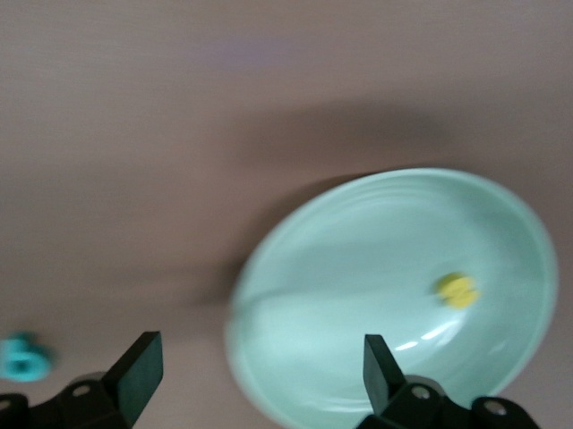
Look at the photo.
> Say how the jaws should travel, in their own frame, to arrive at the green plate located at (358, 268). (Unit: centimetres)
right 5.5, up 2.0, forward 5.6
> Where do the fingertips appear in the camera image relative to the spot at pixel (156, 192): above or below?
below
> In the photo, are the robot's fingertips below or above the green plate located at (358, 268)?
below
